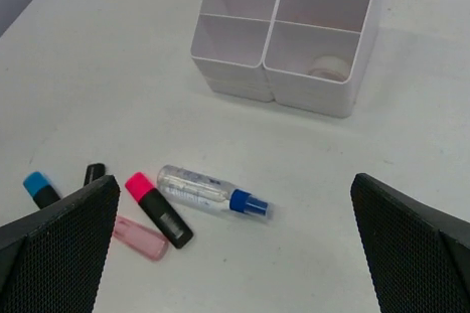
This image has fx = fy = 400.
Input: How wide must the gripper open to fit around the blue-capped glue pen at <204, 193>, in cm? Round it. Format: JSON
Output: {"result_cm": 3}
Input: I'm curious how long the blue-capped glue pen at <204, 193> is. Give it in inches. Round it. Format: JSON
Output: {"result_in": 5}
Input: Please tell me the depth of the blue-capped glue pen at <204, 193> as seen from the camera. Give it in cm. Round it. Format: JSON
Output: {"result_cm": 42}
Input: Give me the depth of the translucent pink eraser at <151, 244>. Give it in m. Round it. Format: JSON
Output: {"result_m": 0.42}
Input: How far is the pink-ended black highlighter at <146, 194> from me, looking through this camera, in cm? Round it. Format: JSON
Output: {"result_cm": 45}
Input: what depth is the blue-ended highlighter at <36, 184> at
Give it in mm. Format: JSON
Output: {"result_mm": 497}
